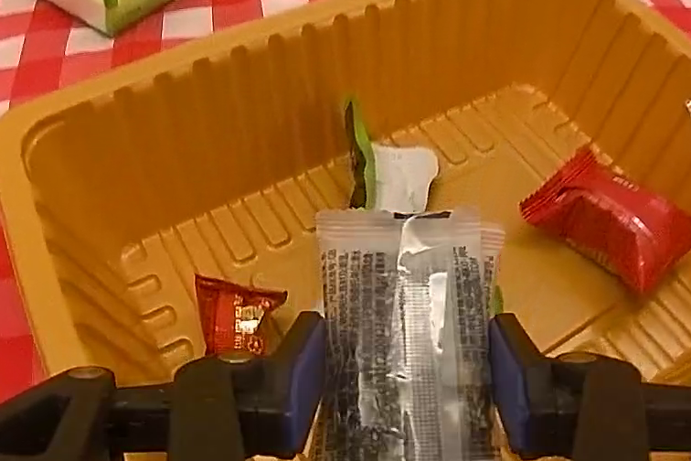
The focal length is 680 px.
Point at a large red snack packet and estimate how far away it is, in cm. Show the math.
Position in the image: (611, 223)
Edge pixels: (585, 256), (635, 184)
Size in the image = √((635 - 585)² + (256 - 184)²) = 88 px
True size ≈ 3.5 cm
Depth = focal length × true size / size in the image = 680 × 3.5 / 88 = 27.0 cm
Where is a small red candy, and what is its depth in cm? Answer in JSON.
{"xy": [236, 315], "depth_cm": 22.3}
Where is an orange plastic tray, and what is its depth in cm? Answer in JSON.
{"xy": [208, 95], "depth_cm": 25.1}
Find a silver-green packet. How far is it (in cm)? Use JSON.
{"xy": [391, 178], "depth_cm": 27.3}
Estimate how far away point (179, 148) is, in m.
0.254
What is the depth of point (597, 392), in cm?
8.9
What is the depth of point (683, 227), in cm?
25.7
